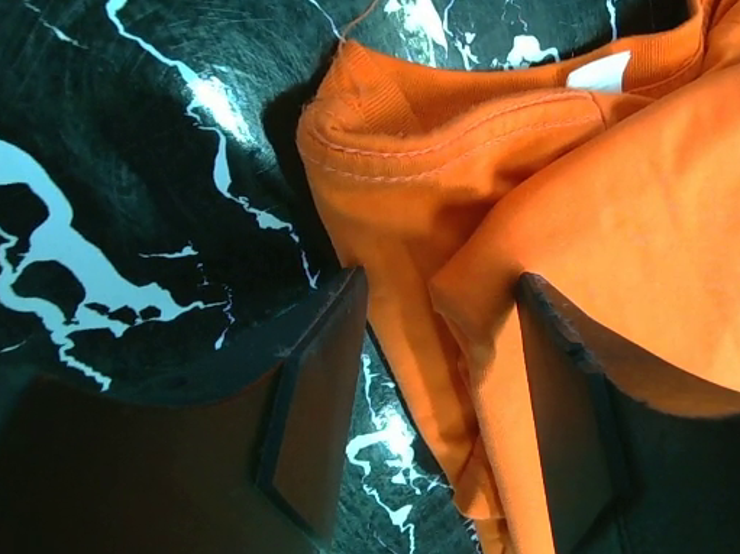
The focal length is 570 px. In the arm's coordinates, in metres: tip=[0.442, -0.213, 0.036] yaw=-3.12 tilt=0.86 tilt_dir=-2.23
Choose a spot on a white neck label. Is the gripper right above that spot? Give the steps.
White neck label: pixel (601, 70)
Spot straight below the gripper: (442, 289)
Gap right in the image ≈ 0.067 m
Gap up in the image ≈ 0.058 m
Image right, in the arm's axes = (cos(yaw), sin(yaw)) = (cos(-3.12), sin(-3.12)) = (-1.000, -0.022)
Image up, in the arm's axes = (-sin(yaw), cos(yaw)) = (0.022, -1.000)
Move = gap right · image right + gap up · image up = 0.067 · (-1.000, -0.022) + 0.058 · (0.022, -1.000) = (-0.066, -0.059) m
Goal = tip + move = (0.442, -0.213) + (-0.066, -0.059) = (0.376, -0.272) m
Distance to move = √((-0.066)² + (-0.059)²) = 0.089 m
Lined up (within 0.02 m)? 0.089 ≥ 0.02, so no
